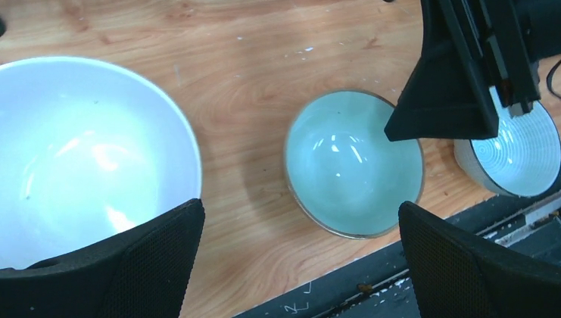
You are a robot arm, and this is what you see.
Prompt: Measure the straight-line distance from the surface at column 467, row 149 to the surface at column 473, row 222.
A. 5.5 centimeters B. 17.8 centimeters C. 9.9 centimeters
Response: C

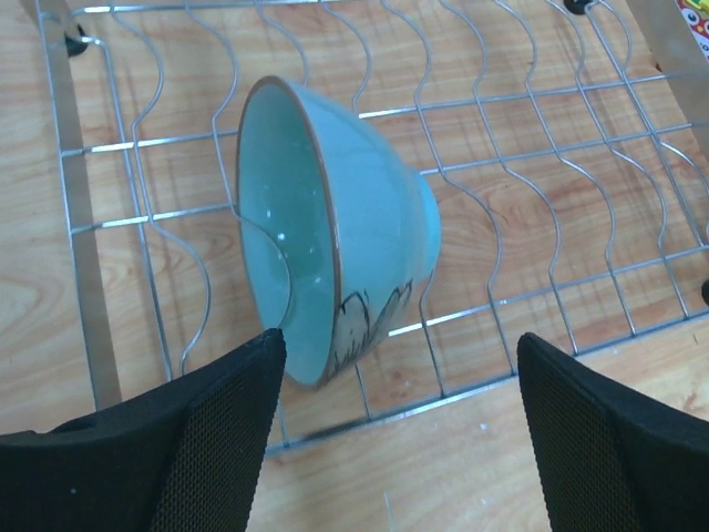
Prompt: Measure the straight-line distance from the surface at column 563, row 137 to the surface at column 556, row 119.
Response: 1.6 centimeters

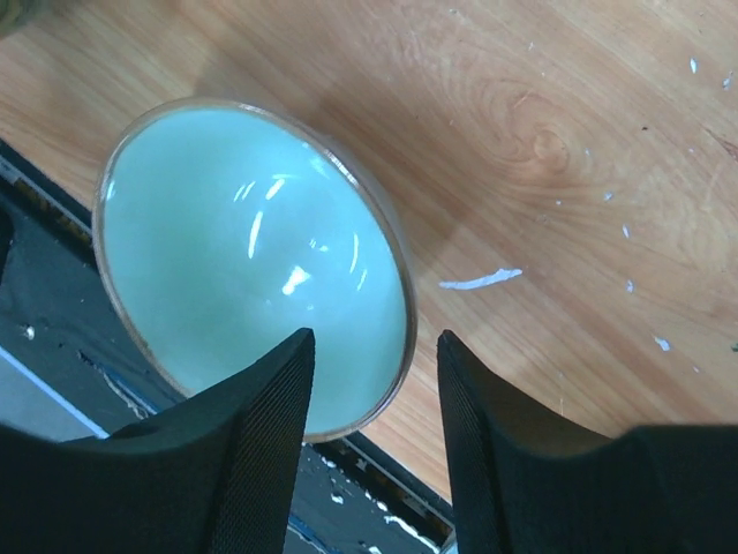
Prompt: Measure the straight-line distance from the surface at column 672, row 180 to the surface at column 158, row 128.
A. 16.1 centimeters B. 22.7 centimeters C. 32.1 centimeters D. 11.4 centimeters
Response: A

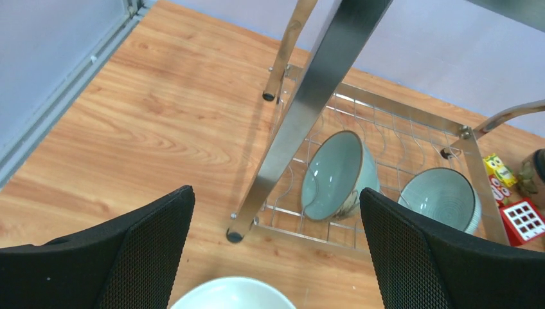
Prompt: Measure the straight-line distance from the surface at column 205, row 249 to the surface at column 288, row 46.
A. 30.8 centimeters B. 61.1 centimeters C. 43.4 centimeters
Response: A

